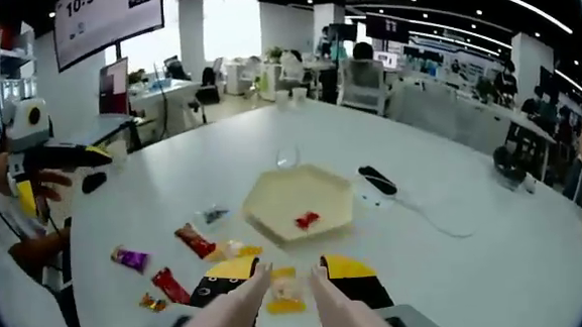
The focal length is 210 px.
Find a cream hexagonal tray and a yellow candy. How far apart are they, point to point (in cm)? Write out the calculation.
Cream hexagonal tray: at (277, 194), depth ≈ 44.5 cm
Yellow candy: at (286, 293), depth ≈ 24.2 cm
Offset in the image plane ≈ 10.5 cm
Depth offset = 44.5 - 24.2 = 20.3 cm
Total distance = √(offset in the image plane² + depth offset²) = √(10.5² + 20.3²) = 22.9 cm
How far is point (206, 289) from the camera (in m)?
0.07
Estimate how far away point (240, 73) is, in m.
4.45
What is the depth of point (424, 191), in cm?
44.3
